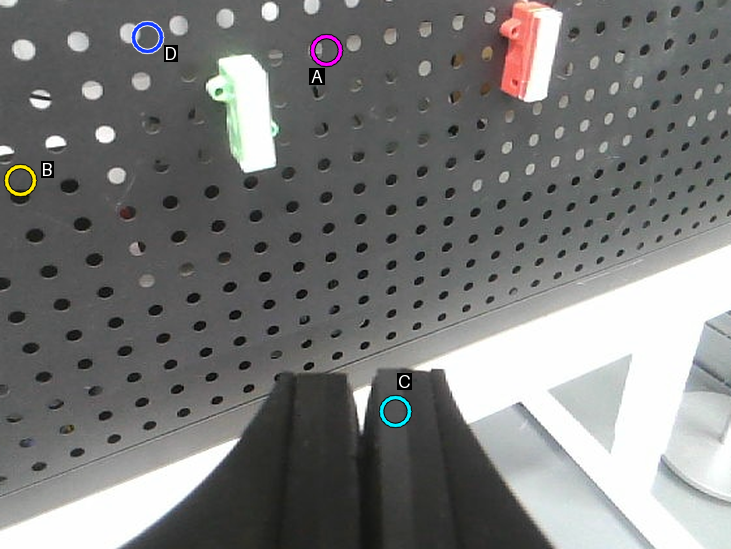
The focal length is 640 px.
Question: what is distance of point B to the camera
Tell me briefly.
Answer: About 0.214 metres from the camera.

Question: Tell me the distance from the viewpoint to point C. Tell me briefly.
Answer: I'd say 0.094 metres.

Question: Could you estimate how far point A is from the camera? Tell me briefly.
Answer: The depth is 0.238 metres.

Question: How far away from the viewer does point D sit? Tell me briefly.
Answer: 0.209 metres from the camera.

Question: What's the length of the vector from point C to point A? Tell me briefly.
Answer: Best guess: 0.179 metres.

